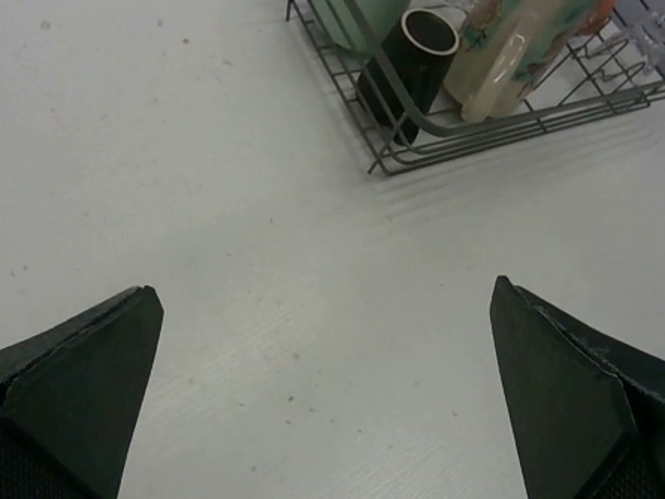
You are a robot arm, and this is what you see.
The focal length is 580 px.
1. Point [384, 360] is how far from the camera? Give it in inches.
It's about 16.7 in away.
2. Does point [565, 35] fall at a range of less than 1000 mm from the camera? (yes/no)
yes
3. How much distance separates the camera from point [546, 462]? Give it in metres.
Maybe 0.110 m.
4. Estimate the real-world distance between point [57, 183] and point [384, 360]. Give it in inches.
My estimate is 10.3 in.
